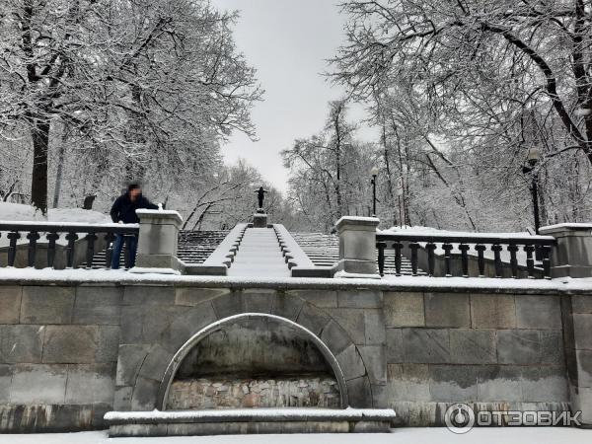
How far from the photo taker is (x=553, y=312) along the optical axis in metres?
6.75

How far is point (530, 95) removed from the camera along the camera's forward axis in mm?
10820

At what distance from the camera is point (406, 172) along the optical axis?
23.8 metres

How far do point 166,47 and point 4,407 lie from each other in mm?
12355

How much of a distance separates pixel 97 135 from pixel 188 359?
7521 mm

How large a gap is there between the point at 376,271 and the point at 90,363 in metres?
4.69

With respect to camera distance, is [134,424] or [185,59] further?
[185,59]

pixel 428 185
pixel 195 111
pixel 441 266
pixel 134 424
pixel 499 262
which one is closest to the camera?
pixel 134 424

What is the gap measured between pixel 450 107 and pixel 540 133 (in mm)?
2802

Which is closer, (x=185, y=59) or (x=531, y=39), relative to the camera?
(x=531, y=39)

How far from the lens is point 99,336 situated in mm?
6176

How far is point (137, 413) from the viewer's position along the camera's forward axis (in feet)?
18.9

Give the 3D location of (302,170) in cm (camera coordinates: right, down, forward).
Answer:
(48, -388, 3014)

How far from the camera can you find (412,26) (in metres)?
11.5

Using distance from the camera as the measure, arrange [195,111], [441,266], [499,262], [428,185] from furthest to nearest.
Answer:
[428,185] > [195,111] > [441,266] > [499,262]

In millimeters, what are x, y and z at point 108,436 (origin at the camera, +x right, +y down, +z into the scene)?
(-2649, 3024, 5672)

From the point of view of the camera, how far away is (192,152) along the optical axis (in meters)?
16.4

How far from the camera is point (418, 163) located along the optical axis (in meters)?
24.5

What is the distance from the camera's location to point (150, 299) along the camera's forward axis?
6242 millimetres

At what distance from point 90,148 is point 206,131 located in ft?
17.0

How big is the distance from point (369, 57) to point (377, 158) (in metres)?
16.0

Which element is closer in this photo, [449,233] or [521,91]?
[449,233]

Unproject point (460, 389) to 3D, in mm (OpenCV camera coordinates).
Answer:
(2629, 2677, 6441)
